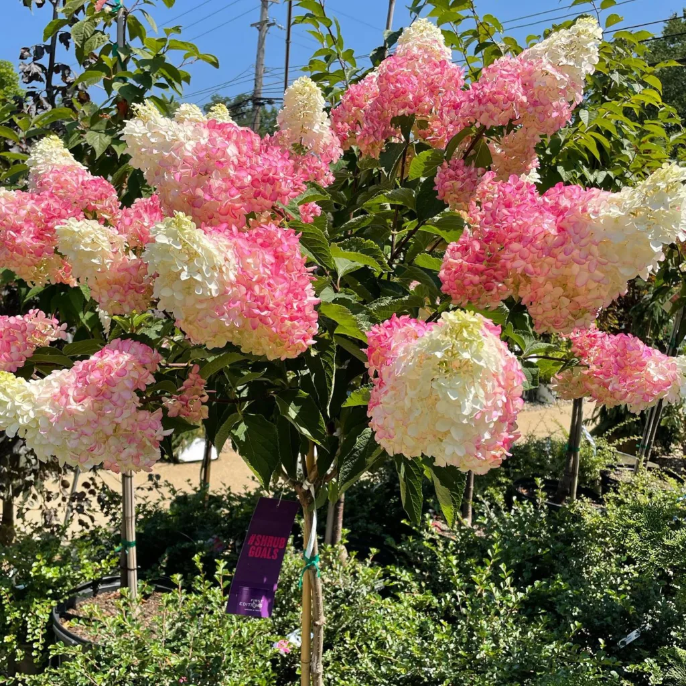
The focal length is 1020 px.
Input: From the camera's point of view, is the pink and white hydrangea bloom at column 234, row 286 more than 300 centimetres away?
Output: no
Input: Could you estimate how far the bamboo stake at column 130, row 532 is from the camera (centimeters)?
Output: approx. 221.8 centimetres
Input: what is the distance from camera to the black nursery pot at column 81, row 595 minus the distance to the white flower cluster at column 449, row 396
(in centimeters)
Output: approx. 136.4 centimetres
Input: depth from camera for the purple plant tag at column 262, row 559
(in centimeters)
Output: approx. 161.4 centimetres
Input: From where this photo was taken, how far away is the point at column 100, row 137 (centimeters)?
Output: approx. 186.6 centimetres
